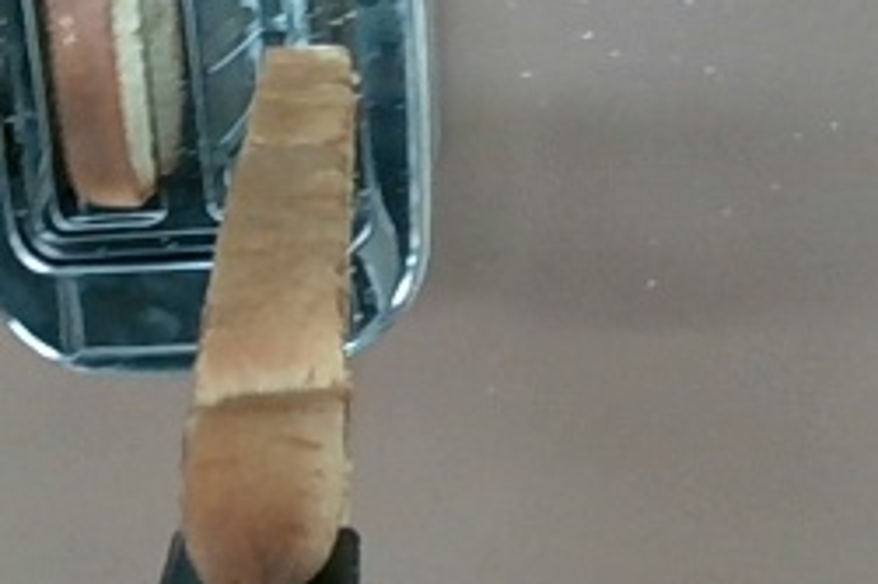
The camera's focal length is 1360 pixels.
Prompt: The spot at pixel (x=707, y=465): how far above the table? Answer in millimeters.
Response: 0 mm.

